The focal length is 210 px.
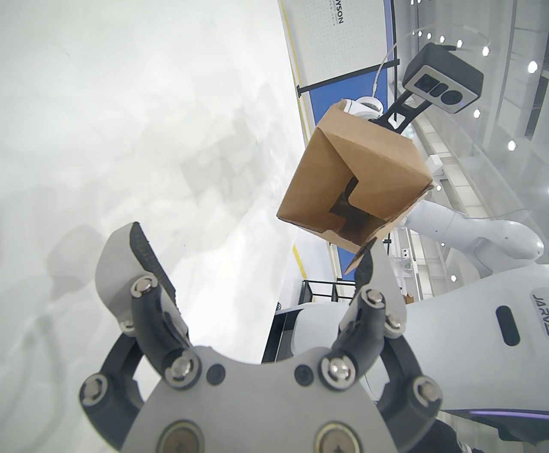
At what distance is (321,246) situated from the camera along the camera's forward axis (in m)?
3.574

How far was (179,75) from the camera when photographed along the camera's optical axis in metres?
0.201

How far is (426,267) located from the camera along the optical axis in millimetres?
4659

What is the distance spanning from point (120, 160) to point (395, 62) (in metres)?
3.117

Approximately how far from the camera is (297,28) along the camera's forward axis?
7.301 ft

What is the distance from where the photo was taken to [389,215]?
0.147 m

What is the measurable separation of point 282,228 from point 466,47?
6.262m

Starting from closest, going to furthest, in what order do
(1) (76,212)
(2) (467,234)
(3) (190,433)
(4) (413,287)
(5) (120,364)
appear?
(3) (190,433) < (5) (120,364) < (1) (76,212) < (2) (467,234) < (4) (413,287)

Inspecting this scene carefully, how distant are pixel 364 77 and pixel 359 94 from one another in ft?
0.619

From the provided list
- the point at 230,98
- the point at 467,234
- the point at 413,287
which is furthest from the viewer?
the point at 413,287

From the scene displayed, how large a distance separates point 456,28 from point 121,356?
22.700 ft

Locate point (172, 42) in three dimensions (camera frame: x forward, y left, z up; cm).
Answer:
(19.1, 8.9, 18.5)

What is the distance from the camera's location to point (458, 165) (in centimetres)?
455.0

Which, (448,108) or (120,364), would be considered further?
(448,108)

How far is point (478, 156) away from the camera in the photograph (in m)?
3.987

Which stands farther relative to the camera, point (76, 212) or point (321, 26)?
point (321, 26)

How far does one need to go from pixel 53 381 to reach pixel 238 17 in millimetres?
468

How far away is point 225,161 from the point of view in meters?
0.273

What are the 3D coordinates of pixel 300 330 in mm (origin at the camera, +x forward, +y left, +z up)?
(587, -108, -291)

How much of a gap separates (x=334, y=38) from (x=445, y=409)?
3.137 meters

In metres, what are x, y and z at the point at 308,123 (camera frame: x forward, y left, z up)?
(2.999, -0.680, 1.570)

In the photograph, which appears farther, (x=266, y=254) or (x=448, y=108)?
(x=266, y=254)

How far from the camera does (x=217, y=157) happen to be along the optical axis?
258mm
